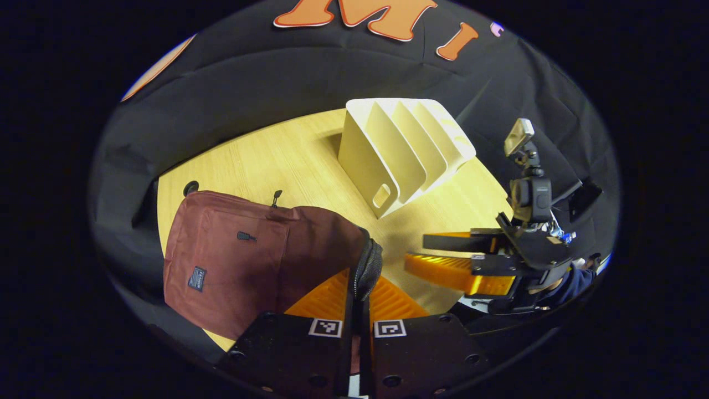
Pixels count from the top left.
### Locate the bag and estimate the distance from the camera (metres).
238,260, 0.22 meters

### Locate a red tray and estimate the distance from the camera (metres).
I can't find the red tray in this picture.

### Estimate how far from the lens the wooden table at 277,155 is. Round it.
0.45 meters

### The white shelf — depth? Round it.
0.36 meters

